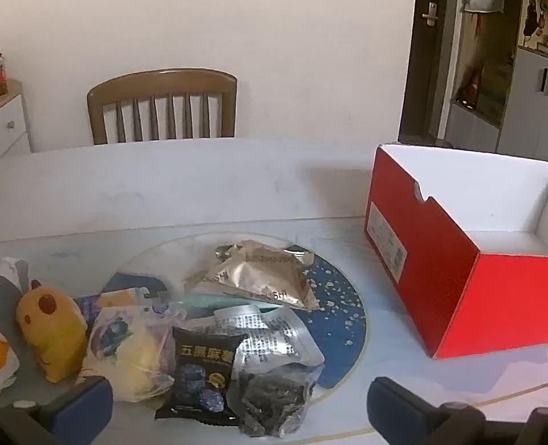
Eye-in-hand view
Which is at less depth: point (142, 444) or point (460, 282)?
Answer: point (142, 444)
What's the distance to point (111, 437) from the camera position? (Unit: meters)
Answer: 0.240
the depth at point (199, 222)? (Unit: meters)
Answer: 0.506
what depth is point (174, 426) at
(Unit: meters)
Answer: 0.255
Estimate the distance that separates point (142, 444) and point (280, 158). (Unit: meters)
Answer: 0.527
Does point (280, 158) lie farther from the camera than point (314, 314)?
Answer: yes
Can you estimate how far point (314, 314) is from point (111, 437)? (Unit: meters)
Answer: 0.199
